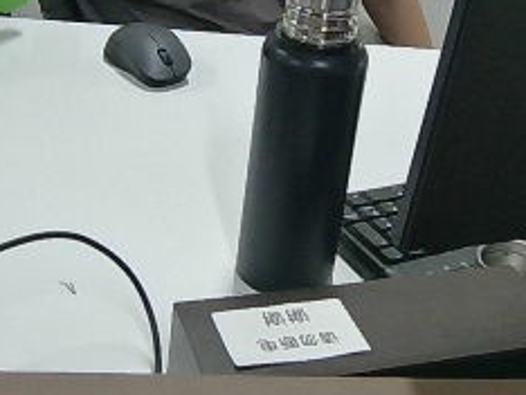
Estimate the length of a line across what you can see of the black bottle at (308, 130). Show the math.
True span ~ 6.5 cm
Edge pixels: (255, 124), (353, 136)
Apparent span = sqrt((353 - 255)**2 + (136 - 124)**2) = 99 px
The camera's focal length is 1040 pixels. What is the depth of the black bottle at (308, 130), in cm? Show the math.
Distance from the camera = focal length * true span / apparent span = 1040 * 6.5 / 99 = 68.3 cm
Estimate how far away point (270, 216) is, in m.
0.70
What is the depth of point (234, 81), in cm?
104.1
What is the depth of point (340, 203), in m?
0.71
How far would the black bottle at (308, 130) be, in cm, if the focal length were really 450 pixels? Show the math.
Distance from the camera = focal length * true span / apparent span = 450 * 6.5 / 99 = 29.5 cm
